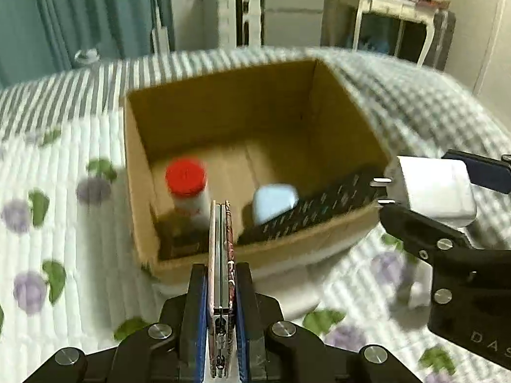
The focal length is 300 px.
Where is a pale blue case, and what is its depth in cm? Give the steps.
Position in the image: (275, 200)
Edges: (252, 210), (295, 188)
Apparent size = sqrt((295 - 252)^2 + (210 - 188)^2) = 48 px
Actual size ≈ 5.1 cm
Depth = focal length * actual size / apparent size = 300 * 5.1 / 48 = 31.9 cm
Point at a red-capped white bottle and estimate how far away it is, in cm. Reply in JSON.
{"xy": [186, 187], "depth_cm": 25.7}
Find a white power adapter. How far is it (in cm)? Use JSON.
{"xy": [432, 189], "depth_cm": 13.4}
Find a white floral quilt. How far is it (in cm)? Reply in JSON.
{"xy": [8, 252], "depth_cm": 26.5}
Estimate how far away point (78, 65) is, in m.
1.34
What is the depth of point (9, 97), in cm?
45.7
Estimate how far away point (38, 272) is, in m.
0.27
